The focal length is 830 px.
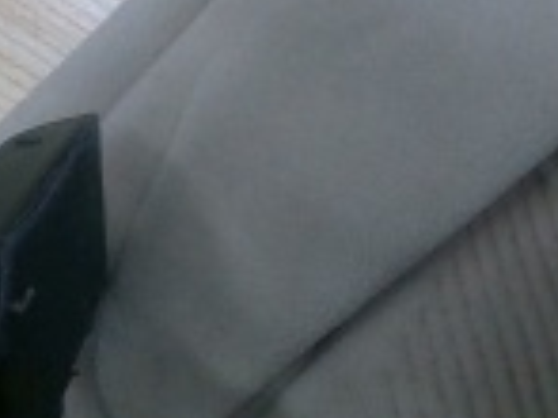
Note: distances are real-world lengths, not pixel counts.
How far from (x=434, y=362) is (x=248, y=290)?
22mm

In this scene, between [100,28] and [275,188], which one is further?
[100,28]

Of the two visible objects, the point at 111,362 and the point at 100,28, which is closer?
the point at 111,362

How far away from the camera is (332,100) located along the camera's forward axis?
101mm

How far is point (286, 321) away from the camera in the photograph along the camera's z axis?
3.68 inches

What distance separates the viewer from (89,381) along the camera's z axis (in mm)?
93

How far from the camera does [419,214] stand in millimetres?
97

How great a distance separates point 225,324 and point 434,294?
0.024 m

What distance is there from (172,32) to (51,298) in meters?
0.049

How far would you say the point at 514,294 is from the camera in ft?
0.314

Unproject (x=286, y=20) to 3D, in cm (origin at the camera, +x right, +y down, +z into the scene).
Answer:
(0.1, -2.5, 10.8)

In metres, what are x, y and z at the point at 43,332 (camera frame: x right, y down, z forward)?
(-0.021, 0.011, 0.075)

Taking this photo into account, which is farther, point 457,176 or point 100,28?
point 100,28

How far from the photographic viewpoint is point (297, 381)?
9.3 centimetres

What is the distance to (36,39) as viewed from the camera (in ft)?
0.412

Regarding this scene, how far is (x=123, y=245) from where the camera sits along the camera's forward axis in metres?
0.099

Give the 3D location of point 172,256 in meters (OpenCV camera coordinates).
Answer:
(-0.012, 0.005, 0.097)

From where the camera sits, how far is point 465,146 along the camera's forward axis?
9.9cm

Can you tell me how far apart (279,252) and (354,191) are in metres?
0.011

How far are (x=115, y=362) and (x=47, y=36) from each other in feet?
0.188
